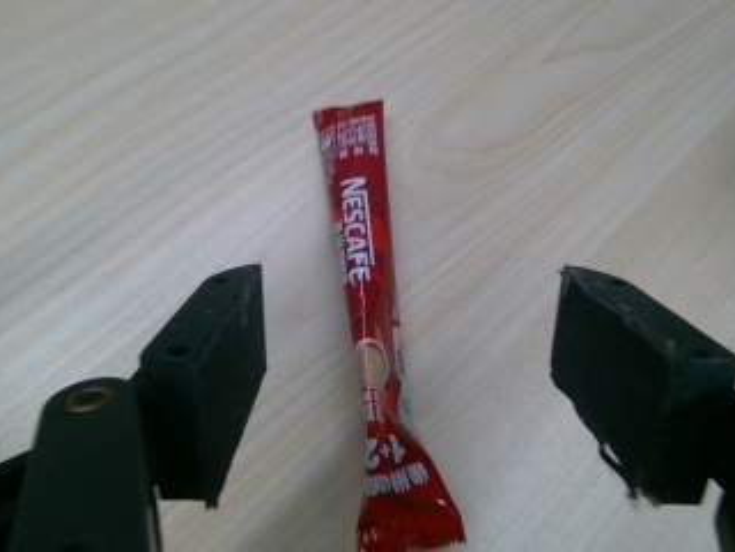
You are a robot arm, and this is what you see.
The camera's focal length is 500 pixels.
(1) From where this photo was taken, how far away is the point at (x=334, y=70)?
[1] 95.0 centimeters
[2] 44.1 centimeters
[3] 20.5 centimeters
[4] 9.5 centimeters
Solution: 3
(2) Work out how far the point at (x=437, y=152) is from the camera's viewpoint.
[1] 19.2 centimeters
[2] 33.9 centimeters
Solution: 1
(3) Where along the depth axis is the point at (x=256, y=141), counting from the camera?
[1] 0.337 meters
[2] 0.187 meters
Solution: 2
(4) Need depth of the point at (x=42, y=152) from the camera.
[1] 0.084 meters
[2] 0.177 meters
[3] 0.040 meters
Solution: 2
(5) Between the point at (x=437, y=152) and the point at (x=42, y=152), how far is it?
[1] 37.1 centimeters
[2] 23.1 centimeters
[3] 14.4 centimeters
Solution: 3
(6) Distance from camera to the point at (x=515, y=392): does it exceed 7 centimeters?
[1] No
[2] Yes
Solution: 2
